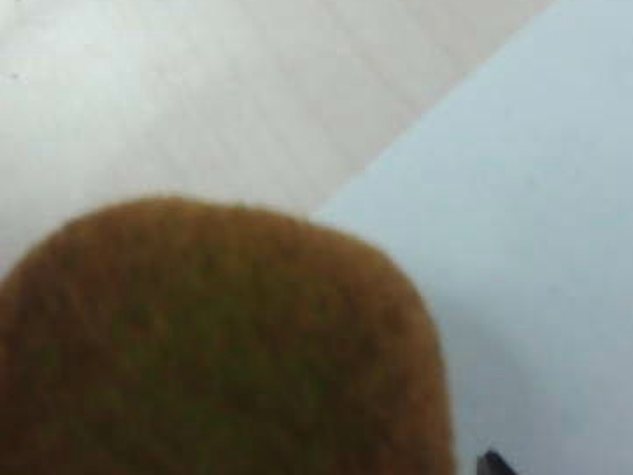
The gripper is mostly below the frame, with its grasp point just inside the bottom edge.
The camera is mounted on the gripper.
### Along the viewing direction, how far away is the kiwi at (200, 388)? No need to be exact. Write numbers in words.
Seventy-six millimetres

